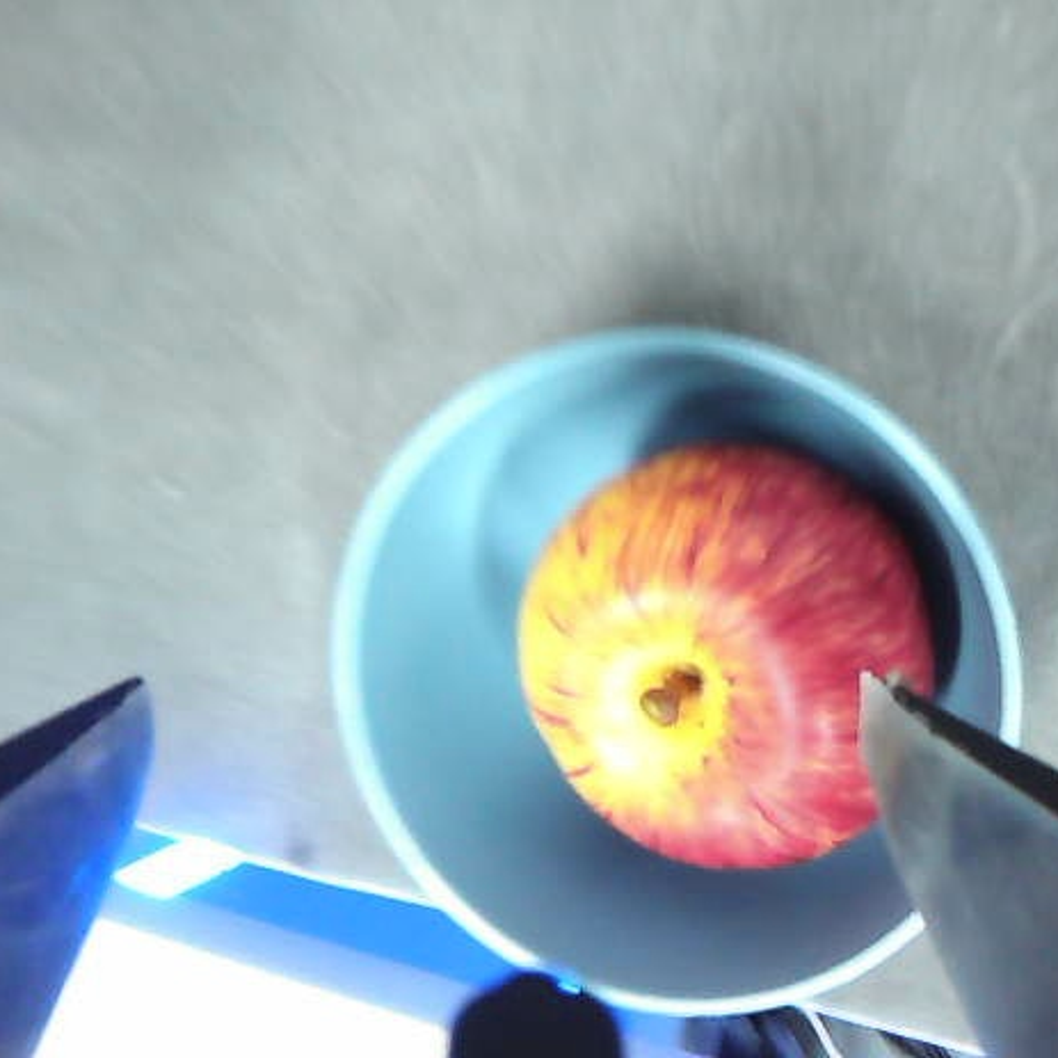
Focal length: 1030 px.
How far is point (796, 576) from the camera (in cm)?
16.1
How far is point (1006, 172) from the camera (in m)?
0.21
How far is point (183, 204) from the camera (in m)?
0.27
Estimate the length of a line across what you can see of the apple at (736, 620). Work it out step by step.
Actual span: about 7.4 cm
Edges: (637, 840), (809, 459)
Span in pixels = sqrt((809 - 637)^2 + (840 - 459)^2) = 418 px
